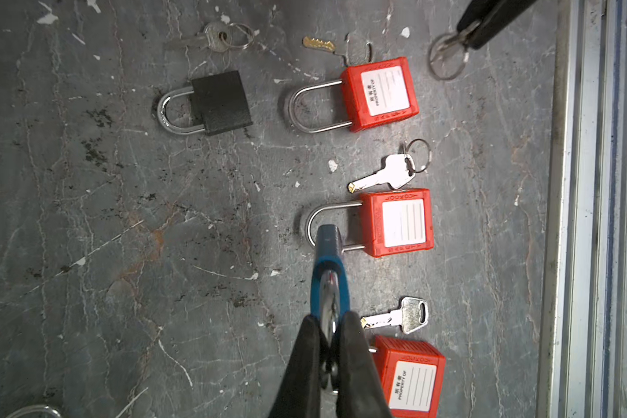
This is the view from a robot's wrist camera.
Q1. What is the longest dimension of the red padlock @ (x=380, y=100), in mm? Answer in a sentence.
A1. Measured along its longest side, the red padlock @ (x=380, y=100) is about 86 millimetres.

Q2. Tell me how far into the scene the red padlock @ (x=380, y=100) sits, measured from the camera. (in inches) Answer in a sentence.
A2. The camera sees the red padlock @ (x=380, y=100) at a depth of 7.7 inches.

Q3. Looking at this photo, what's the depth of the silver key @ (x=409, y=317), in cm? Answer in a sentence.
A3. The distance from the camera to the silver key @ (x=409, y=317) is 21.3 centimetres.

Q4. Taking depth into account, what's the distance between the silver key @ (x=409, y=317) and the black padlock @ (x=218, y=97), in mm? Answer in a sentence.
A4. The 3D distance between the silver key @ (x=409, y=317) and the black padlock @ (x=218, y=97) comes to 190 millimetres.

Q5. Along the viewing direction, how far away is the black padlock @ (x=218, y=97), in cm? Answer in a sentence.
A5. The range from the camera to the black padlock @ (x=218, y=97) is 17.7 centimetres.

